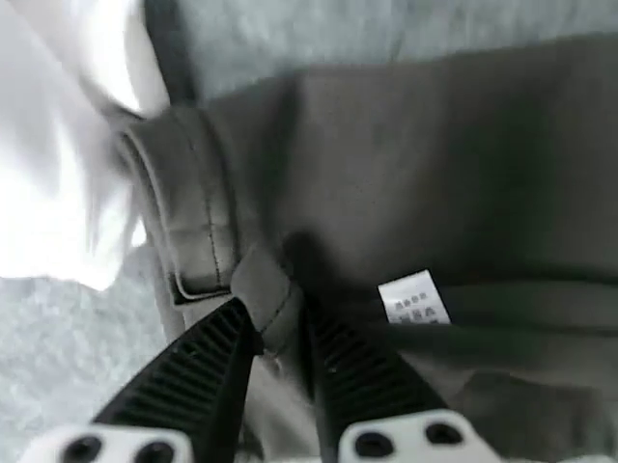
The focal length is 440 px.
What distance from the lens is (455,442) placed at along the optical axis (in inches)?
2.93

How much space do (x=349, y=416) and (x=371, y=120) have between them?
2.98 inches

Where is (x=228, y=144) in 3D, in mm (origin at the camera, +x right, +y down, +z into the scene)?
(-19, -22, 118)

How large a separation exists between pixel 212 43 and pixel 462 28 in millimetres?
67

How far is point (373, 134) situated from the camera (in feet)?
0.400

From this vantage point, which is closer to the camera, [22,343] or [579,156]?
[579,156]

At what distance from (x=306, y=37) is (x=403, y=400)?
92 millimetres

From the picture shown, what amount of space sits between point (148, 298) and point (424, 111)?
116 mm

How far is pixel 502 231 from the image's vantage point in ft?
0.433

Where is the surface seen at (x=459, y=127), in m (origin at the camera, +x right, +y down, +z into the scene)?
(0.044, -0.027, 0.121)

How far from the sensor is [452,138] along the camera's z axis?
0.122 m

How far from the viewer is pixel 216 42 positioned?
11.8 centimetres

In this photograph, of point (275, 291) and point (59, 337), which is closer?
point (275, 291)

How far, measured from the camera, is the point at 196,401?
3.39 inches

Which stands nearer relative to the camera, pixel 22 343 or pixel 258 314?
pixel 258 314

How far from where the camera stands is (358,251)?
135mm

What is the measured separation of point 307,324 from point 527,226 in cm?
7.2

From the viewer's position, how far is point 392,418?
81mm

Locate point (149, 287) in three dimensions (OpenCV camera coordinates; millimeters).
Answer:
(-54, 22, 161)

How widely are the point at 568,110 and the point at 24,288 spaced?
0.185 meters

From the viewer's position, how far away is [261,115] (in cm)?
11.8
